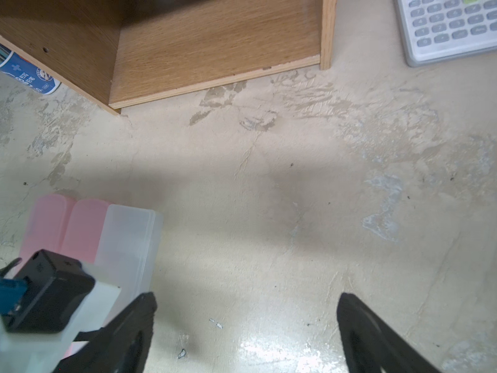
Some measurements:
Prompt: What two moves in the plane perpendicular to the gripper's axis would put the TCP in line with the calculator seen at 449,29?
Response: Right: 19.9 centimetres and up: 12.5 centimetres

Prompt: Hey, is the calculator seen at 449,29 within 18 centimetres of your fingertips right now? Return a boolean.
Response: False

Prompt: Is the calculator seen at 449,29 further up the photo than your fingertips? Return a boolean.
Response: True

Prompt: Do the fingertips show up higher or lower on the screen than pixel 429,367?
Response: Higher

